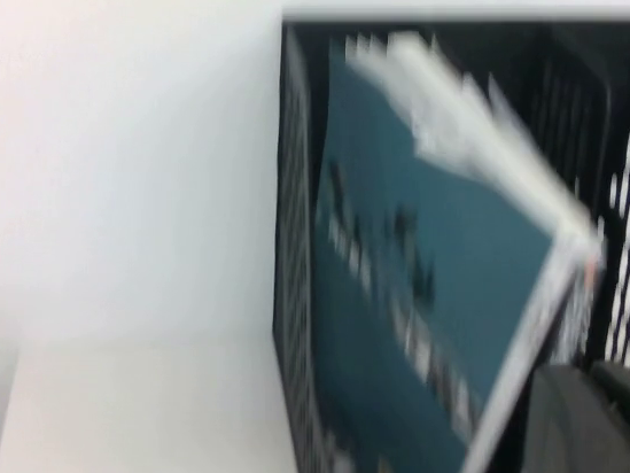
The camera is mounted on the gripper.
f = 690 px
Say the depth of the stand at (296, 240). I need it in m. 0.439 m
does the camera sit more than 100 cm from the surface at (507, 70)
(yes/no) no
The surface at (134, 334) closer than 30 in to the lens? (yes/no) yes
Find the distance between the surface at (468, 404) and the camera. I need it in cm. 32.6 cm
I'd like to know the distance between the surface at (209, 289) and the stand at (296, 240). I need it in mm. 137 mm
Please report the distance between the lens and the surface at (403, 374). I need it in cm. 38.4 cm
